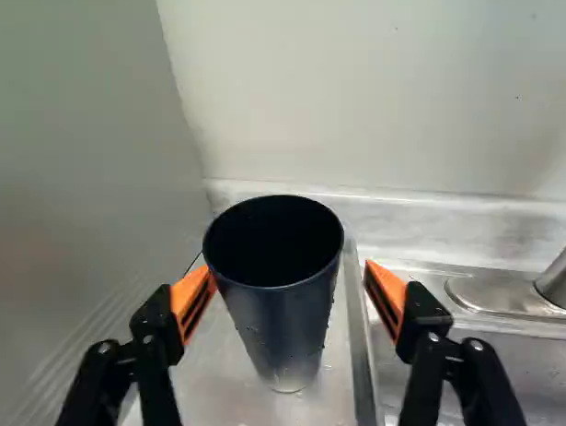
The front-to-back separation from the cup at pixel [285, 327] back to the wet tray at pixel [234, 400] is 0.071 meters.
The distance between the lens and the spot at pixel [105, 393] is 0.094 meters.
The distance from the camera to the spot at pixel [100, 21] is 0.171 meters.
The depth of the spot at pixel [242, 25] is 0.273 meters.
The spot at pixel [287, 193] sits 0.358 meters from the camera.
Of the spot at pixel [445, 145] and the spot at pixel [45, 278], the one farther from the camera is the spot at pixel [445, 145].
